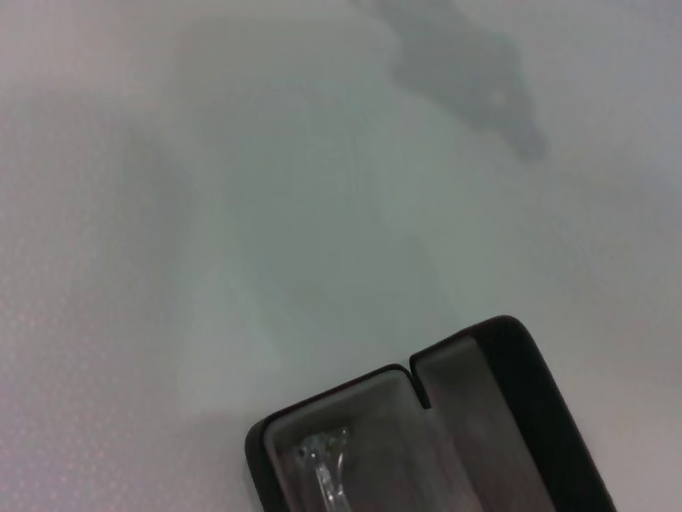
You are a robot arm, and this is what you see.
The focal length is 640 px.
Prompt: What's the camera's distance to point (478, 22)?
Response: 37.2 cm

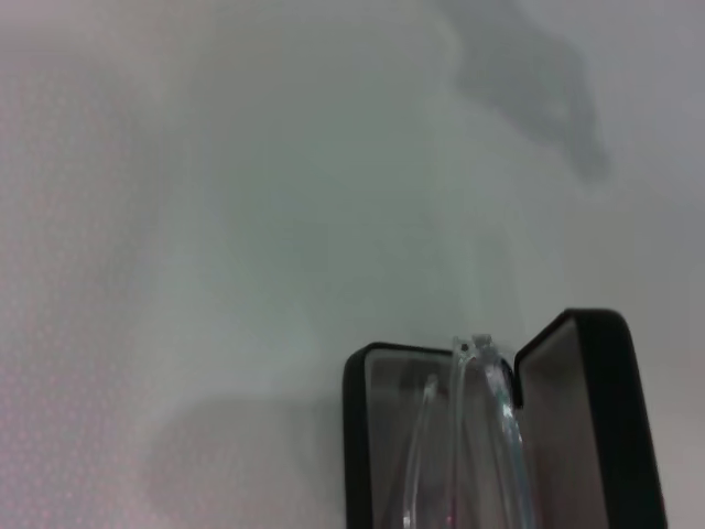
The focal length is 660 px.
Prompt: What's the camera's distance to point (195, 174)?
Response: 23.5 cm

